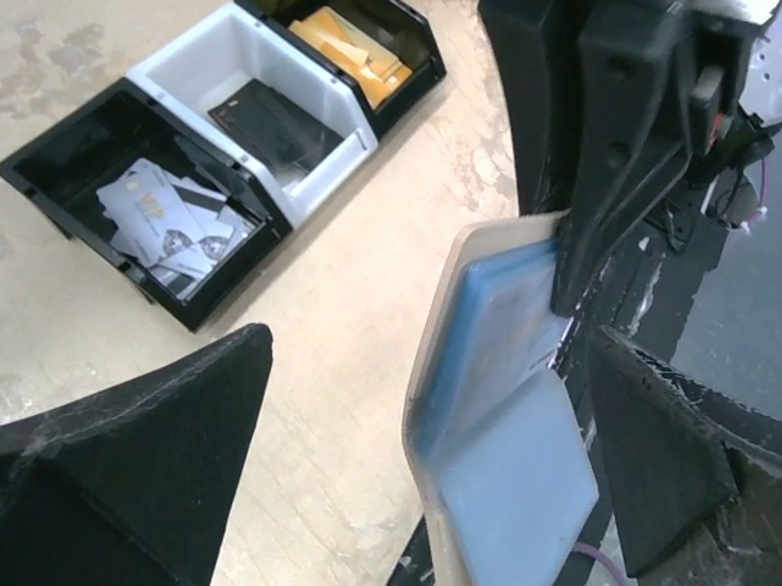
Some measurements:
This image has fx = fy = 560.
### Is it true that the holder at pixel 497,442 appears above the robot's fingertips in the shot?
no

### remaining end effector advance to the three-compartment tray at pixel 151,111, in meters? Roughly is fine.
0.31 m

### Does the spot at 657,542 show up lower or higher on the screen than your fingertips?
lower

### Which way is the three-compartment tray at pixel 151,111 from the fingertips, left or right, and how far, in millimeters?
244 mm left

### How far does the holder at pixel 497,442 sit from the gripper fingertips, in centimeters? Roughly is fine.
8 cm

